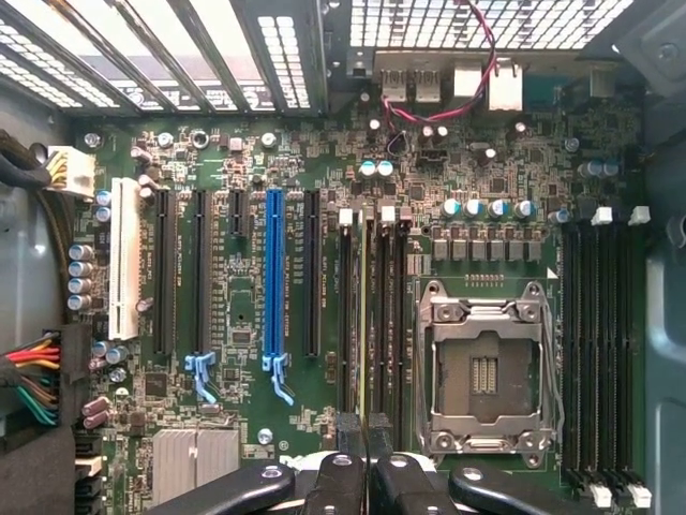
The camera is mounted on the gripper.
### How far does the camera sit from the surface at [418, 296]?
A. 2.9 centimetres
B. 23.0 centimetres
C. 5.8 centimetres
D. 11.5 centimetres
B.

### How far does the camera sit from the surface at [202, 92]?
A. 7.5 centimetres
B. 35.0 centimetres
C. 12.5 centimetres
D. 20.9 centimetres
D.

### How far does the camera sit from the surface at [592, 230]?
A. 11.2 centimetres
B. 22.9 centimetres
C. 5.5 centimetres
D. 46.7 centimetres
B.

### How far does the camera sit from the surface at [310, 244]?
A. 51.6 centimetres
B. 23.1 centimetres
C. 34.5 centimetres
B.

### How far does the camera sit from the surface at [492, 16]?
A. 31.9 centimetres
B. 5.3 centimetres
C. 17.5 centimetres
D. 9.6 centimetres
C.

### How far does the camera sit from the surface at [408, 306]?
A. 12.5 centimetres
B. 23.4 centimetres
B.

